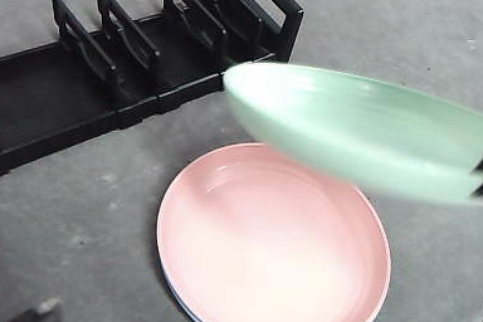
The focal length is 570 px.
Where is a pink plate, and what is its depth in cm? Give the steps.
Pixel: (273, 248)
Opposite edges: (161, 203), (380, 306)
Size in the image = sqrt((380 - 161)^2 + (306 - 203)^2) = 242 px
Real size: about 20.1 cm
Depth = focal length * real size / size in the image = 570 * 20.1 / 242 = 47.3 cm
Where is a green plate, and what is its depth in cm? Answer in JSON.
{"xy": [413, 132], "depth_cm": 38.2}
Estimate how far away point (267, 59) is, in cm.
63.1
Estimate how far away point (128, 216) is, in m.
0.496
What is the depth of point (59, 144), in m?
0.513
